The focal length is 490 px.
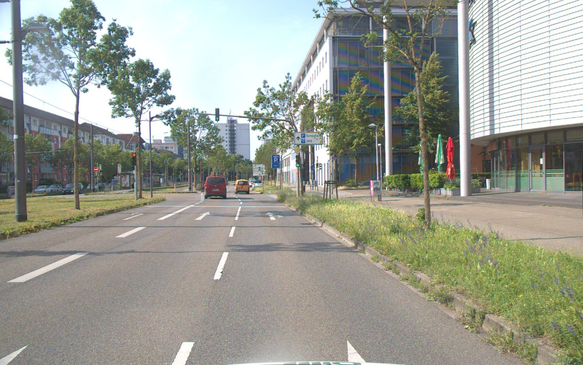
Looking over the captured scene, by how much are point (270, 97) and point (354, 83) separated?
78.7 feet

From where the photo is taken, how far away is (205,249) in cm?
1120

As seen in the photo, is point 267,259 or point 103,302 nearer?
point 103,302

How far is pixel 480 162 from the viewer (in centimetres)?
6426

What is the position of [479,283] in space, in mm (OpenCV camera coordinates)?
(2197, 1177, 5864)

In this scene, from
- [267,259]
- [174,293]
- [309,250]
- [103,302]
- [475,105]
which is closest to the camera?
[103,302]

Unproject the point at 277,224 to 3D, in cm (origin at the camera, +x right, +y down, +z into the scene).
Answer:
(-70, 156, 1799)

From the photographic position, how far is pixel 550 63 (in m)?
24.8

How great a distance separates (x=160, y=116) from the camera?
3580cm

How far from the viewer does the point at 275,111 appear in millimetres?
34328

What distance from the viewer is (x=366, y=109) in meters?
57.7

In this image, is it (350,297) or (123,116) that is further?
(123,116)

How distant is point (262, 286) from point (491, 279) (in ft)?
10.6

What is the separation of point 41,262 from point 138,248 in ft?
7.57

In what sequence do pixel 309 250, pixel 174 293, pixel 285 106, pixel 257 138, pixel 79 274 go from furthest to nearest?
pixel 257 138 → pixel 285 106 → pixel 309 250 → pixel 79 274 → pixel 174 293

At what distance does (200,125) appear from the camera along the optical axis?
238 ft

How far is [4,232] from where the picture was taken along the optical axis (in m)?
13.4

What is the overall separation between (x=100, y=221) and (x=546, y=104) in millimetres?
21879

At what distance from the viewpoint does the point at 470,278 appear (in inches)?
247

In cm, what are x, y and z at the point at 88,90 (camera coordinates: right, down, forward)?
(-919, -374, 2170)

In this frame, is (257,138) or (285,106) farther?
(257,138)

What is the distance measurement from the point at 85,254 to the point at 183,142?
6717 cm

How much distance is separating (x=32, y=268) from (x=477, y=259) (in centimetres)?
751
